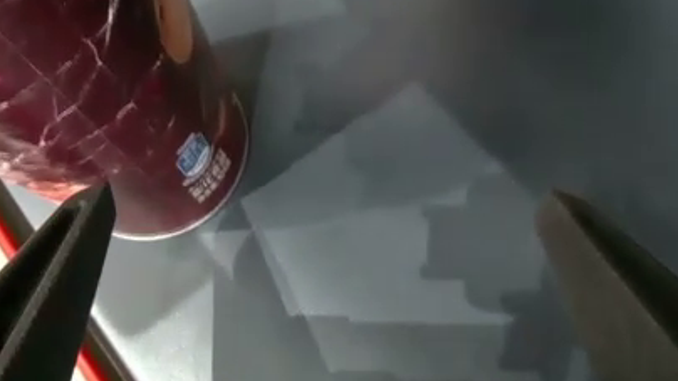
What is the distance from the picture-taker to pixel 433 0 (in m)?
0.228

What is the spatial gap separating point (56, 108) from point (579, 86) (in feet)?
0.611

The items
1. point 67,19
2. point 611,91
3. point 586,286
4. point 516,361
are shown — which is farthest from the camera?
point 611,91

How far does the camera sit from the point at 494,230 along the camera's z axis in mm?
197

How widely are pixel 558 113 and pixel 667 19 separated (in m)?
0.060

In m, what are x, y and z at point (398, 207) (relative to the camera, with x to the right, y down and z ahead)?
(0.021, 0.006, 0.199)

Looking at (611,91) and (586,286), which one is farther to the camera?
(611,91)

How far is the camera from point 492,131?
8.25 inches

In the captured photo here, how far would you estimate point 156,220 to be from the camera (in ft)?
0.566

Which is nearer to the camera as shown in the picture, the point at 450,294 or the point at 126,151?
the point at 126,151

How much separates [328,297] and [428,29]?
113 mm

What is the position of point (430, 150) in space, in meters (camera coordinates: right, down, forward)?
(0.033, -0.015, 0.207)

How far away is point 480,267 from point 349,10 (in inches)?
4.46

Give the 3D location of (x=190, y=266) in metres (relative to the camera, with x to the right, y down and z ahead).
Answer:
(-0.053, 0.027, 0.190)

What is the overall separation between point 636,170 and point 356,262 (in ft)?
0.347

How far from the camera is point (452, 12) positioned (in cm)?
22.6

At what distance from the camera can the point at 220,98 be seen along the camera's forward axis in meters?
0.170

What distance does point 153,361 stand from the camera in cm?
18.0

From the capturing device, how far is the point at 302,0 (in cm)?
22.7

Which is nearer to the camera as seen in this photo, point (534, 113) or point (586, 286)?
point (586, 286)

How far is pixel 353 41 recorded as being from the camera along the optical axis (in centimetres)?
22.1

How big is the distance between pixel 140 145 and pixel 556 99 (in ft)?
0.513

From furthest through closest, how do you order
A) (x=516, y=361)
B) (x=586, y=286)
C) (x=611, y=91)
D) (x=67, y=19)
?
(x=611, y=91) → (x=516, y=361) → (x=586, y=286) → (x=67, y=19)
